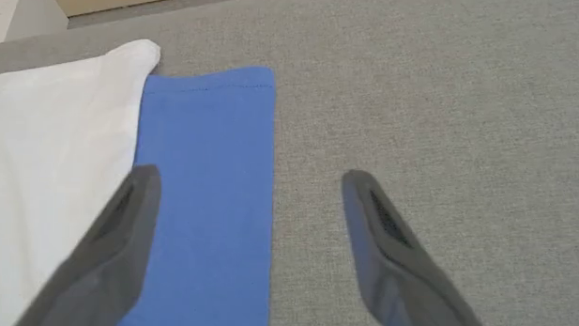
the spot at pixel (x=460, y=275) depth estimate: 256 mm
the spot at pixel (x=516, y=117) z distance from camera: 301 mm
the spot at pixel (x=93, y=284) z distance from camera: 72 mm
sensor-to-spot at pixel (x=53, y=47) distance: 391 mm
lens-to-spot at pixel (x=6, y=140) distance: 327 mm
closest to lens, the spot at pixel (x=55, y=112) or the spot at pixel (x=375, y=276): the spot at pixel (x=375, y=276)
